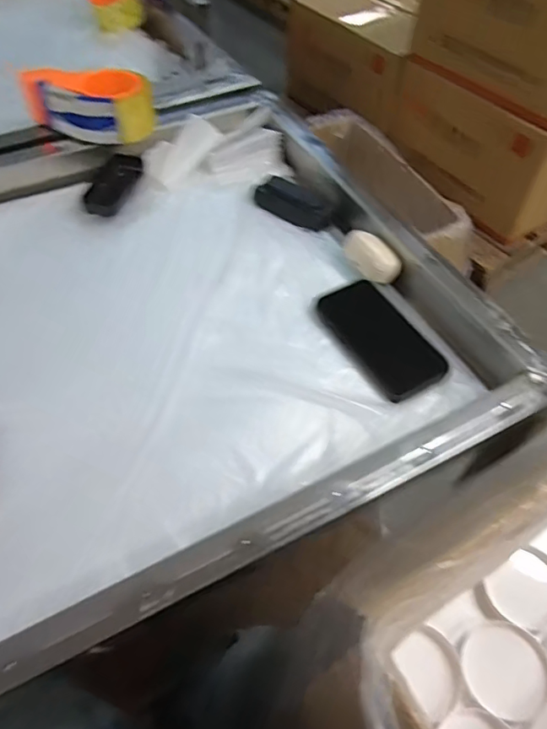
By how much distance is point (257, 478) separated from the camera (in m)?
0.450

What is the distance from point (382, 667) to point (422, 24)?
153.9 centimetres

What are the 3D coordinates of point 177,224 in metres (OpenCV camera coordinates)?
(-0.122, -0.178, 0.666)

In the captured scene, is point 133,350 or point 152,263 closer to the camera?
point 133,350

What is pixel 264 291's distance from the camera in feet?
1.915

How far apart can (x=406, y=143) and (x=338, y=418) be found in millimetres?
1418

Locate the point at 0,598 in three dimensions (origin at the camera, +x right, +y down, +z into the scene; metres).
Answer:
(-0.203, 0.174, 0.390)

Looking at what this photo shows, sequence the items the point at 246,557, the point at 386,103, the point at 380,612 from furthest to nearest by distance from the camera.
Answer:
the point at 386,103
the point at 246,557
the point at 380,612

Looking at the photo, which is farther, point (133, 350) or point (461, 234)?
point (461, 234)

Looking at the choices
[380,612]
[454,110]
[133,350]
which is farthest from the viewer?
[454,110]

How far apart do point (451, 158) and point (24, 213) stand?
1.256 meters

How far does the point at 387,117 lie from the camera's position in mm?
1676

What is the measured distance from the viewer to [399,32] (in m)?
1.581

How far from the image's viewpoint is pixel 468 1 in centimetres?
126.1

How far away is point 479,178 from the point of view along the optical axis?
4.844ft

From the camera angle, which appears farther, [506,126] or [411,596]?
[506,126]

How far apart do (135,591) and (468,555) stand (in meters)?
0.225

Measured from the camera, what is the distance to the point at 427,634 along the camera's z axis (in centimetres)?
50.8

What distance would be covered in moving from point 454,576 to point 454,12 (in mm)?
1427

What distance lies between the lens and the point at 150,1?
40.26 inches

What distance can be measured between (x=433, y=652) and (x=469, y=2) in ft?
4.631

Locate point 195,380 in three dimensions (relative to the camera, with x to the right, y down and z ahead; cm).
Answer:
(-7.6, 1.5, 50.9)

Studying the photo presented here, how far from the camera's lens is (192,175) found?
0.715 meters
